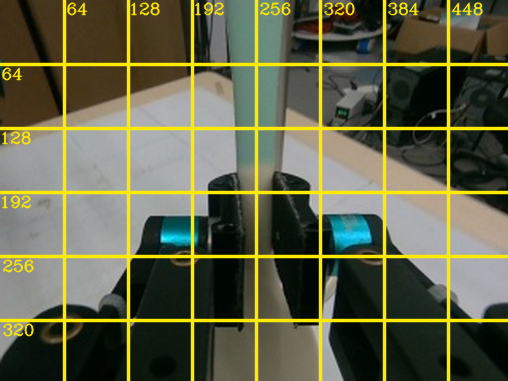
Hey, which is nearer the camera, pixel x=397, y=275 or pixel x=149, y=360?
Pixel x=149, y=360.
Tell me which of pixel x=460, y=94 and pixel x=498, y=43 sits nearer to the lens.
Pixel x=460, y=94.
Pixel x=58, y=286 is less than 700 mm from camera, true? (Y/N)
Y.
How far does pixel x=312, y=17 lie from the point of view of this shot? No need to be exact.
2824 mm.
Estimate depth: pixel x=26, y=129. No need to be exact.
572 mm.
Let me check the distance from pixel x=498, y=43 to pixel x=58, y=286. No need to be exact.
2749 mm.
